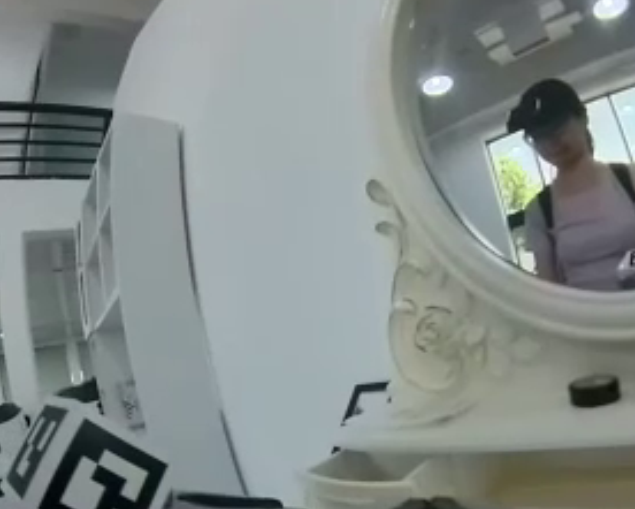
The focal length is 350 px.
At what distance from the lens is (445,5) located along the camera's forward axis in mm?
446

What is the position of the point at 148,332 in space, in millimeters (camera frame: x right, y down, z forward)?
(-553, 231, 1127)

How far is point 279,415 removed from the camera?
81.9 centimetres

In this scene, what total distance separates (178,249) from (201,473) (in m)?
0.741

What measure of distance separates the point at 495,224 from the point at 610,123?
0.176 m

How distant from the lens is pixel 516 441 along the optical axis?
220 mm

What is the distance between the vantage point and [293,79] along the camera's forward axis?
76.6 centimetres

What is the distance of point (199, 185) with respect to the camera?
1189mm

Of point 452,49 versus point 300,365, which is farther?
point 300,365

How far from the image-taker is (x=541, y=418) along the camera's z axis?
24.3 cm

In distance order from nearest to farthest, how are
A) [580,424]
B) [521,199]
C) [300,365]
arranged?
[580,424], [521,199], [300,365]

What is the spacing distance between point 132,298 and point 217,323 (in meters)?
0.309

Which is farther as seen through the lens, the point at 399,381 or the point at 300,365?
the point at 300,365

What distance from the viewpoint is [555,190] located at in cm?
32.4

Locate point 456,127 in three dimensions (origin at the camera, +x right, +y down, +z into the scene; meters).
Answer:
(0.170, -0.171, 0.425)

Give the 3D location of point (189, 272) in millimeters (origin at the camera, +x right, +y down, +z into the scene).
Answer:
(-443, 55, 1252)

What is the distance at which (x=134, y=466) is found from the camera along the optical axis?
16.5cm

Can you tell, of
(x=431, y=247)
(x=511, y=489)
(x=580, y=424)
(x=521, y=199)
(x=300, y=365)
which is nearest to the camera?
(x=580, y=424)

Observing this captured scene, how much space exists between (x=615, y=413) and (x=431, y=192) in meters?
0.326

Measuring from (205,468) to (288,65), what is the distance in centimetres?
116.5

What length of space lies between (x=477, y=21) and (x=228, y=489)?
136.1cm

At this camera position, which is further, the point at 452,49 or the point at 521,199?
the point at 452,49

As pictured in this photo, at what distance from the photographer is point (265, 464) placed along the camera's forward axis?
2.941 ft
